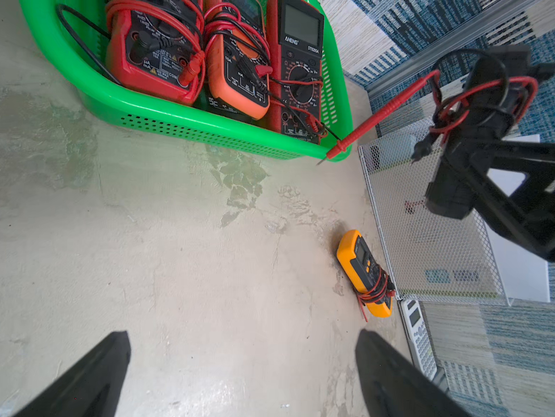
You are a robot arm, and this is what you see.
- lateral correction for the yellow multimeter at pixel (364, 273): right
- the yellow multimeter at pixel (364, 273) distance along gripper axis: 242 mm
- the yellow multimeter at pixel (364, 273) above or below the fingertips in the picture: above
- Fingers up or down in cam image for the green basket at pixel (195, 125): up
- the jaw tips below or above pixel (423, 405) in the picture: above
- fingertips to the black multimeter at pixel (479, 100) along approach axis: 122 mm
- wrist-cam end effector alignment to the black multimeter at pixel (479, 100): 169 mm to the right / 75 mm up
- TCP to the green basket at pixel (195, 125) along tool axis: 142 mm
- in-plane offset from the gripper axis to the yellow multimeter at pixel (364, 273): 198 mm to the right / 180 mm down
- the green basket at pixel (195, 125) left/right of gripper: left
